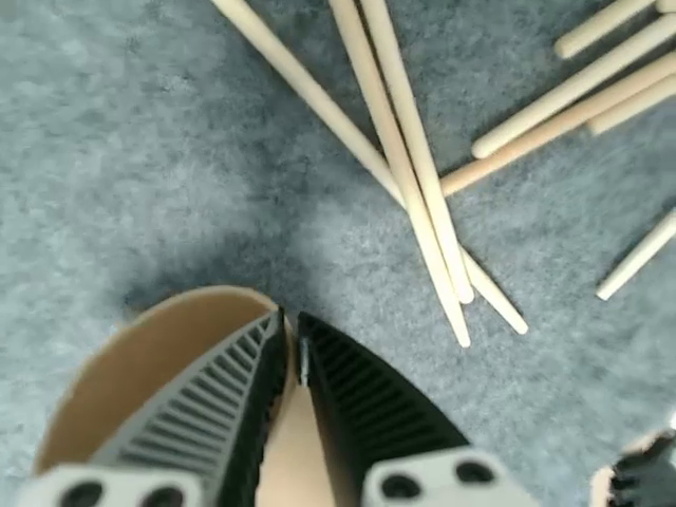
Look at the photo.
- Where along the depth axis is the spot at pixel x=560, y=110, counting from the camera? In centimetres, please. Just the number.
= 15.2
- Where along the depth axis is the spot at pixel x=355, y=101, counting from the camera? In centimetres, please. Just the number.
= 14.9
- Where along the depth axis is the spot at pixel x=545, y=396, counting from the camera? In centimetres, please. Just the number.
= 20.2
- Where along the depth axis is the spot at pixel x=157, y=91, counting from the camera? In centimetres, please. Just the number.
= 14.4
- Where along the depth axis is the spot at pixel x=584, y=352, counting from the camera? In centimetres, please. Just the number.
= 19.5
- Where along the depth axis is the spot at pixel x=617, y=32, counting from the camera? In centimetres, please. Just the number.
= 14.2
